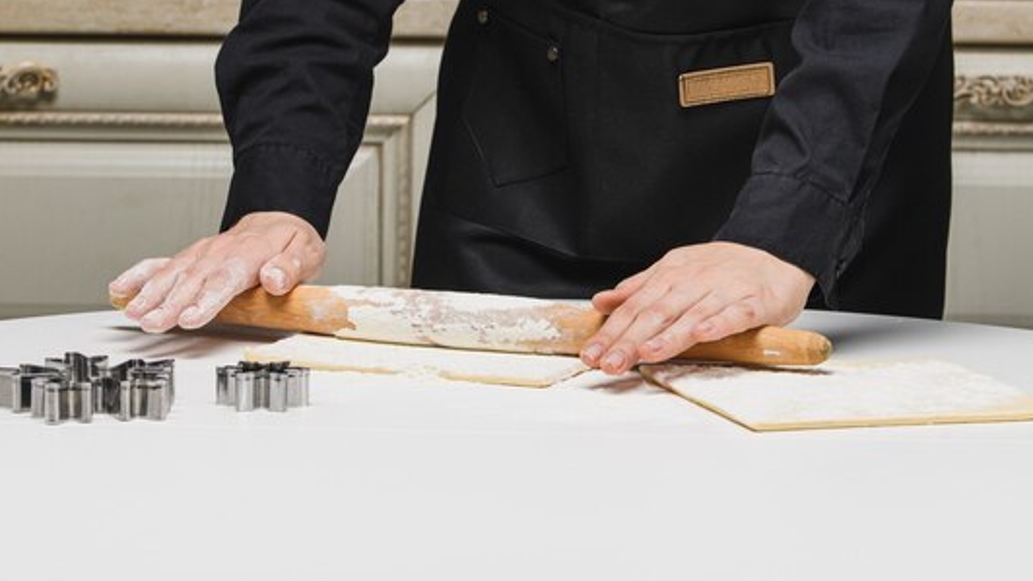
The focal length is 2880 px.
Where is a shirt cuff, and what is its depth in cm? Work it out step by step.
Position in the image: (797, 226)
Edge pixels: (736, 197), (853, 255)
Span in the image = sqrt((853 - 736)^2 + (255 - 197)^2) = 131 px
Actual span ≈ 8.2 cm
Distance from the camera = focal length * actual span / span in the image = 2880 * 8.2 / 131 = 180.3 cm
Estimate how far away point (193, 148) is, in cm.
285.5
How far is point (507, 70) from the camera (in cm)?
219.7
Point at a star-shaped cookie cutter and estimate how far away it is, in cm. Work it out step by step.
Position in the image: (263, 385)
Edge pixels: (218, 385), (309, 385)
Span in the image = 309 - 218 = 91 px
Actual span ≈ 5.1 cm
Distance from the camera = focal length * actual span / span in the image = 2880 * 5.1 / 91 = 161.4 cm
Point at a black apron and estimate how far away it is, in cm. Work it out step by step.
Position in the image: (633, 158)
Edge pixels: (435, 127), (948, 205)
Span in the image = sqrt((948 - 435)^2 + (205 - 127)^2) = 519 px
Actual span ≈ 38.9 cm
Distance from the camera = focal length * actual span / span in the image = 2880 * 38.9 / 519 = 215.9 cm
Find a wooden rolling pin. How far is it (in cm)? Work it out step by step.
Position in the image: (480, 321)
Edge pixels: (119, 298), (824, 350)
Span in the image = sqrt((824 - 119)^2 + (350 - 298)^2) = 707 px
Actual span ≈ 43.6 cm
Distance from the camera = focal length * actual span / span in the image = 2880 * 43.6 / 707 = 177.6 cm
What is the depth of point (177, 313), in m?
1.824
